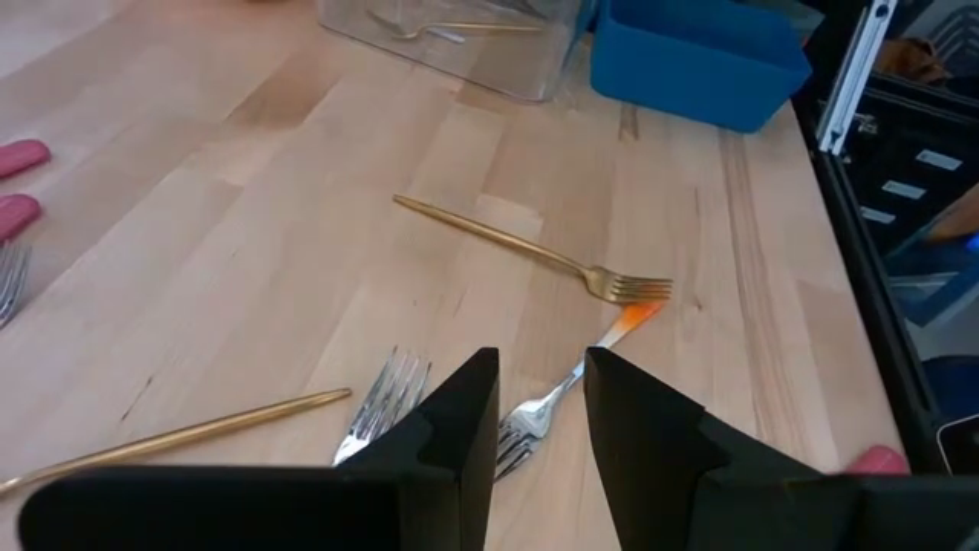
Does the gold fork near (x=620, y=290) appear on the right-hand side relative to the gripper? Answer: yes
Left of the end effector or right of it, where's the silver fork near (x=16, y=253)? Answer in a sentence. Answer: To grasp the silver fork near (x=16, y=253), the jaws have to slide left.
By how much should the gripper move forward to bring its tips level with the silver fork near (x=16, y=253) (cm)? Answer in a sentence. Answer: The approach-axis offset between the TCP and the silver fork near (x=16, y=253) is 14.6 centimetres.
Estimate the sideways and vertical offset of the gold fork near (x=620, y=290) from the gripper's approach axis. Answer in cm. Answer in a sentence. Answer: To line the gripper up with the gold fork near (x=620, y=290) in its own frame, it should move 6.9 centimetres to the right and 5.7 centimetres down.
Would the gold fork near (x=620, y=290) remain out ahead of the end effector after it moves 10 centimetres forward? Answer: yes
